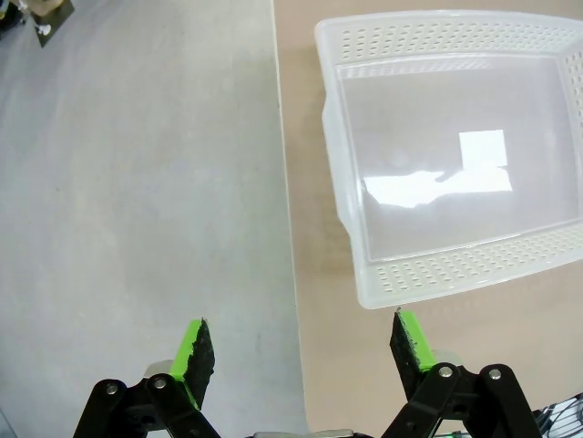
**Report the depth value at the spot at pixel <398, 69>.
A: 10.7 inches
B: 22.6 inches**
A

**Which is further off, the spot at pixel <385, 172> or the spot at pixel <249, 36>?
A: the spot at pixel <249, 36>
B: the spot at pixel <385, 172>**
A

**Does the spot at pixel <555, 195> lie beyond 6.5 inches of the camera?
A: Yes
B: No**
A

